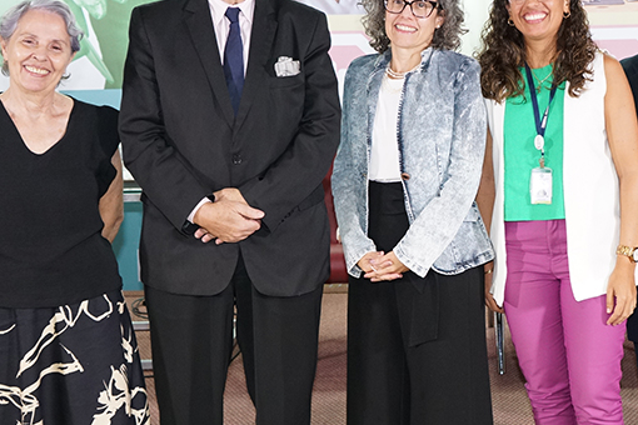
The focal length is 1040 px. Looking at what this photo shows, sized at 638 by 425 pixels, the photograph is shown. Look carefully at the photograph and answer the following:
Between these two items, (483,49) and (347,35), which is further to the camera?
(347,35)

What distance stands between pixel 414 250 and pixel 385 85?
44 centimetres

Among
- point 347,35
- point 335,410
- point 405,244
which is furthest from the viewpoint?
point 347,35

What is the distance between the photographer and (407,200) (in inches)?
104

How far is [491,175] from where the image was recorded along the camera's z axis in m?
2.76

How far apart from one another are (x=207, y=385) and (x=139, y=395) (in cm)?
19

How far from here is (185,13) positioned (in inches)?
108

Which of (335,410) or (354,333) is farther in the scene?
(335,410)

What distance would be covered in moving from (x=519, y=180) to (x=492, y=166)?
138 millimetres

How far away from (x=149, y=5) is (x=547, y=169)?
1113 mm

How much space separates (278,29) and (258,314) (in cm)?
74

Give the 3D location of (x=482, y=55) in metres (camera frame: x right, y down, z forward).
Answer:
(0.43, -0.41, 2.70)

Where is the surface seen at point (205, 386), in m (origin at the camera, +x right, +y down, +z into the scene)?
(-0.29, 0.45, 2.79)

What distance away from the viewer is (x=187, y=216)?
8.75 ft

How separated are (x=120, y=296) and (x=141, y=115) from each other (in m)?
0.50

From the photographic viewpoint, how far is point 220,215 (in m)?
2.64

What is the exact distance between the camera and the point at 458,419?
2731 millimetres

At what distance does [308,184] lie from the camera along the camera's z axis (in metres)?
2.68

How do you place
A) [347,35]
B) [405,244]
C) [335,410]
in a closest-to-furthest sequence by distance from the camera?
[405,244], [335,410], [347,35]

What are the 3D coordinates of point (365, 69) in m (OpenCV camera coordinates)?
(0.13, -0.38, 2.75)

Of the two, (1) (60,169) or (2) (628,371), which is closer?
(1) (60,169)

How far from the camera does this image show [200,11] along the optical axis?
2.74 metres

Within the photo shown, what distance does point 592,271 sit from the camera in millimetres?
2562
